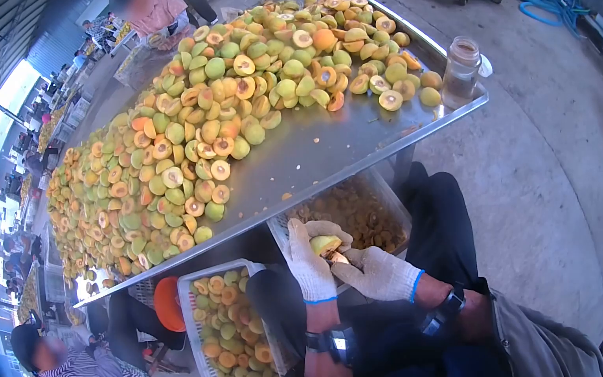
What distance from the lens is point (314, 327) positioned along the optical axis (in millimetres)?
342

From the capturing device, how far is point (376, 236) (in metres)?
0.793

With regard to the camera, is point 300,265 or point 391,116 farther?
point 391,116

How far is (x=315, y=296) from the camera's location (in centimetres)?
34.8

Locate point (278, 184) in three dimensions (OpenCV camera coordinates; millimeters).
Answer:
(-61, -11, 639)

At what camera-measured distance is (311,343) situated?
0.338m

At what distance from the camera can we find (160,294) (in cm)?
88.0

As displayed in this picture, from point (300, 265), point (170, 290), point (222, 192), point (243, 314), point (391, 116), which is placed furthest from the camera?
point (170, 290)

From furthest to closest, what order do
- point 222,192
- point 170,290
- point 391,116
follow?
point 170,290 > point 222,192 > point 391,116

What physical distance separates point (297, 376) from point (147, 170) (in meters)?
0.695

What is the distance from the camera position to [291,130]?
27.48 inches

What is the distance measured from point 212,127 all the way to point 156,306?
0.848 meters

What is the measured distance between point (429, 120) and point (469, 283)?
0.413 m

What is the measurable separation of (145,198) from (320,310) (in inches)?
23.98

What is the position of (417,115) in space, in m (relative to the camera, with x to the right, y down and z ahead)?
(0.309, -0.195, 0.573)

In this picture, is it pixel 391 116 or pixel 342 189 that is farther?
pixel 342 189

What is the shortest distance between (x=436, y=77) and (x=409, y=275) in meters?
0.561

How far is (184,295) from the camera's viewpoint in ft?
2.636

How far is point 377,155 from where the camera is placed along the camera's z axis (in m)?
0.505

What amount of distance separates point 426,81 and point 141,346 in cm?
164.4

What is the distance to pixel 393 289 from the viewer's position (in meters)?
0.319

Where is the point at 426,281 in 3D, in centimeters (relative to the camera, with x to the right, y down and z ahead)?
(18.8, 14.2, 31.2)

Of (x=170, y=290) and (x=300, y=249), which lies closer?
(x=300, y=249)
